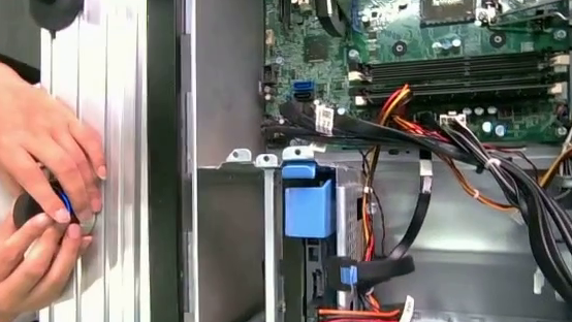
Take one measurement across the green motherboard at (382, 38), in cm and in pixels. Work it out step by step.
Real size ≈ 24.1 cm
Opposite edges: (265, 38), (571, 38)
Size in pixels = 571 − 265 = 306 px
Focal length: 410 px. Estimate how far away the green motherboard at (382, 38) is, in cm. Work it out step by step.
Distance = focal length × real size / size in pixels = 410 × 24.1 / 306 = 32.3 cm
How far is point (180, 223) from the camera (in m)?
0.221
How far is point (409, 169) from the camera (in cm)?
35.2
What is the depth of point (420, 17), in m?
0.330
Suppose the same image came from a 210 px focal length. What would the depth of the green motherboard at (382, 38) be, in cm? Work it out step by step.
Distance = focal length × real size / size in pixels = 210 × 24.1 / 306 = 16.5 cm
